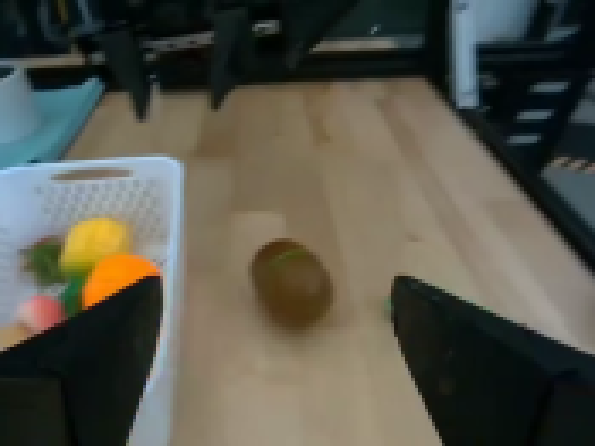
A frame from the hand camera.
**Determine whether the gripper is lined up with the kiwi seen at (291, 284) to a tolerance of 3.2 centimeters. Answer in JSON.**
{"value": false}

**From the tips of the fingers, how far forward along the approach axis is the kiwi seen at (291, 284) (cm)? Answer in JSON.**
{"value_cm": 13.4}

